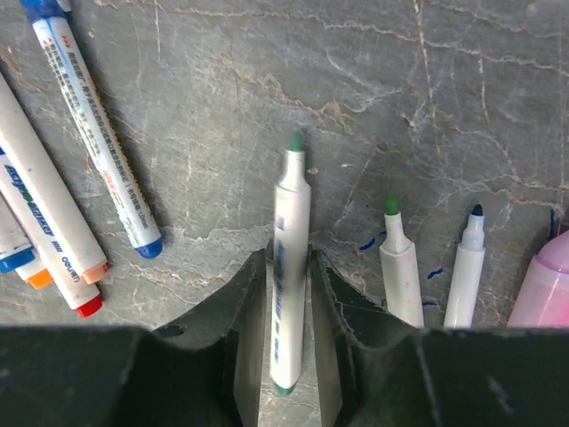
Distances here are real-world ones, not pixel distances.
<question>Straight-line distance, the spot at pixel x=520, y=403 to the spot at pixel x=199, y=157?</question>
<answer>~13.4 cm</answer>
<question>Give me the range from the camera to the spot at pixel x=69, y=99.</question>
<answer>~13.8 cm</answer>
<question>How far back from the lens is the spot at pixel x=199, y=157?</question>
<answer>~14.8 cm</answer>
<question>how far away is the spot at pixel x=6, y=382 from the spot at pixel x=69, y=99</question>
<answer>~13.1 cm</answer>
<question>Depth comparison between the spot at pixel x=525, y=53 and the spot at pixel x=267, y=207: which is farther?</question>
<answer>the spot at pixel x=267, y=207</answer>
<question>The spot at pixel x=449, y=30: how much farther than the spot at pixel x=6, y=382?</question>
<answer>~8.5 cm</answer>
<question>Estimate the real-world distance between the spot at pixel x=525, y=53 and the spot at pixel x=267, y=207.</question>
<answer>~9.9 cm</answer>
